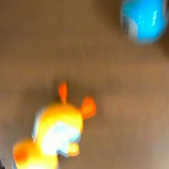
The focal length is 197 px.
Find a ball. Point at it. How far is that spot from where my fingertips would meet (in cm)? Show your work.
Where the fingertips would meet: pixel (94, 158), depth ≈ 9.5 cm
Ball: pixel (145, 13), depth ≈ 21.7 cm
Ahead = object depth - fingertip depth = 21.7 - 9.5 = 12.2 cm
Right of the fingertips ≈ 5.5 cm
Down from the fingertips ≈ -11.8 cm
Straight-line distance = √(ahead² + right² + down²) = √(12.2² + 5.5² + (-11.8)²) = 17.8 cm
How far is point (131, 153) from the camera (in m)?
0.268
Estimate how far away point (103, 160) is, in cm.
26.6
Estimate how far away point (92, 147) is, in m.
0.266
